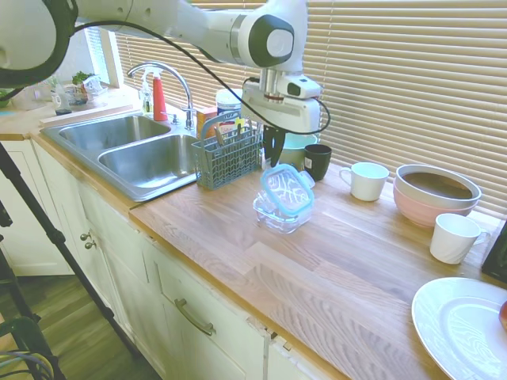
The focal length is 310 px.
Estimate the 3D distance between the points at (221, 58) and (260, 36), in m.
0.112
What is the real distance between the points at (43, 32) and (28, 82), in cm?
4.5
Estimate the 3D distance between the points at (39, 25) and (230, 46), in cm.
34.9
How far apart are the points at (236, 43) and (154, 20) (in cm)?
18.9
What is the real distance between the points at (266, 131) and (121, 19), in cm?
40.4
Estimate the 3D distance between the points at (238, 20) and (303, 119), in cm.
22.0
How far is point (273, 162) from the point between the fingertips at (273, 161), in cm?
1.5
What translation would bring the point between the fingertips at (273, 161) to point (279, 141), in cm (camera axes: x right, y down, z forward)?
0.9, -4.2, -4.7
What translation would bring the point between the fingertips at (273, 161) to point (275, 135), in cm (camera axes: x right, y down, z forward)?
0.1, -5.5, -4.5
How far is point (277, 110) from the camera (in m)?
0.663
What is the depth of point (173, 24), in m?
0.404
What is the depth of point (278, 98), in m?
0.641
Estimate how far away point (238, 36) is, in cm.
52.2
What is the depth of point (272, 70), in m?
0.610
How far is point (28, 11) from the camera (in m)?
0.237
